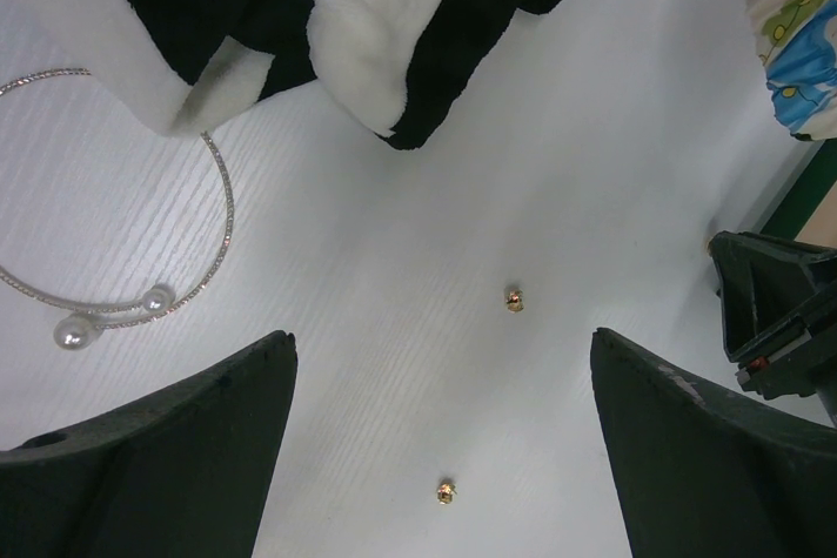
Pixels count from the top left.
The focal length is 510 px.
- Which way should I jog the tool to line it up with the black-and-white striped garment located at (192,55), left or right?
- left
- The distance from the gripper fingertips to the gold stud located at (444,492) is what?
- approximately 18.6 centimeters
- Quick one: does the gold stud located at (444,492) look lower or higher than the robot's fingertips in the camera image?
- lower
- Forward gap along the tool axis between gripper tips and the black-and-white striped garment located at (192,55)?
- approximately 9.9 centimeters
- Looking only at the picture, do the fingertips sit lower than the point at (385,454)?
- no
